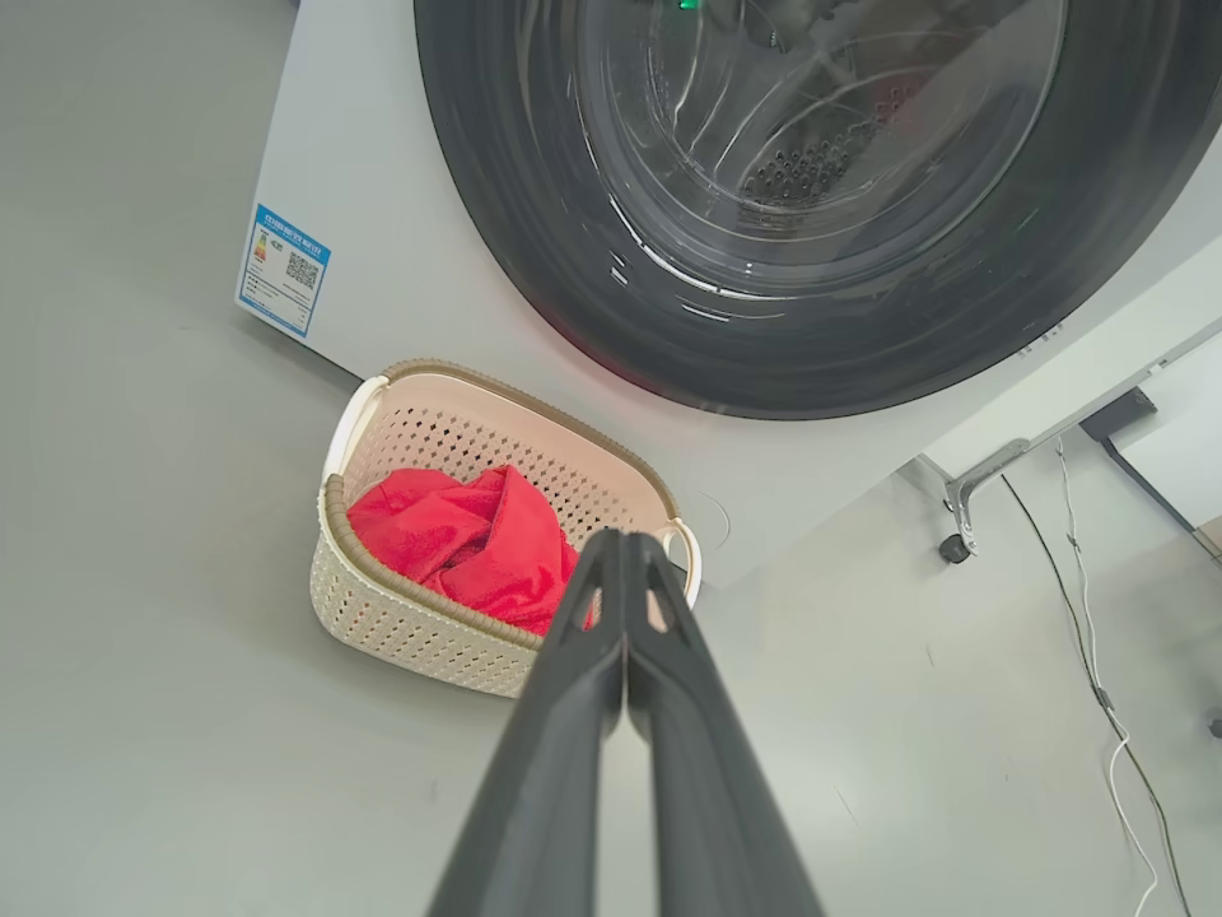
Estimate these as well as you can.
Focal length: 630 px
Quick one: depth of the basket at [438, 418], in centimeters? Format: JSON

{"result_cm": 51.5}

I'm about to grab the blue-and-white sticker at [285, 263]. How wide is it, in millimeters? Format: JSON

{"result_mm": 67}

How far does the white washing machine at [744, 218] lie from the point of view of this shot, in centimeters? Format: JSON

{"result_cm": 46.3}

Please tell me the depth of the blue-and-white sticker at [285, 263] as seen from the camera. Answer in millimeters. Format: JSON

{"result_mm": 510}

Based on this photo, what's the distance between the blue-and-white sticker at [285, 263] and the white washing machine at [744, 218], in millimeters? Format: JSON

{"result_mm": 370}

